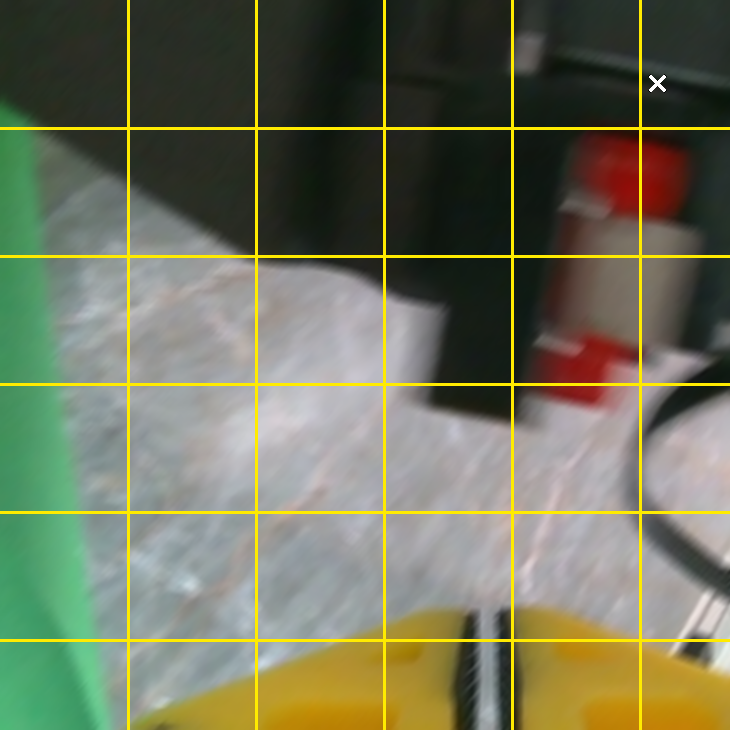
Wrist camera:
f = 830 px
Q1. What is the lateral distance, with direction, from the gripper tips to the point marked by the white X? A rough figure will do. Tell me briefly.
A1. 0.01m right or so.

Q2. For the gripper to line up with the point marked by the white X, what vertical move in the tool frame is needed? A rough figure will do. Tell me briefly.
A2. Moving 0.06m up aligns it.

